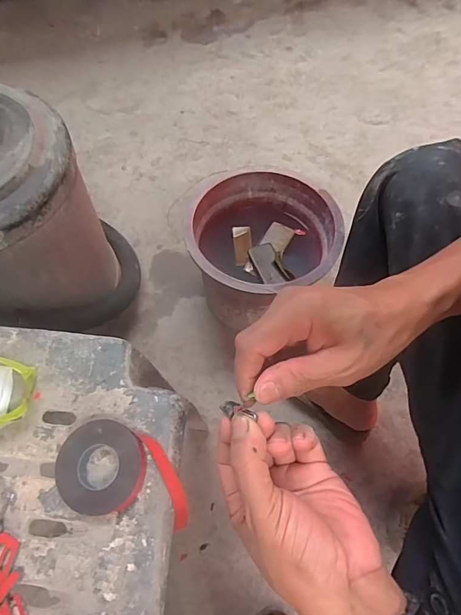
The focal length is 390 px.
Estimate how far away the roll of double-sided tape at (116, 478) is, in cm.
35.8
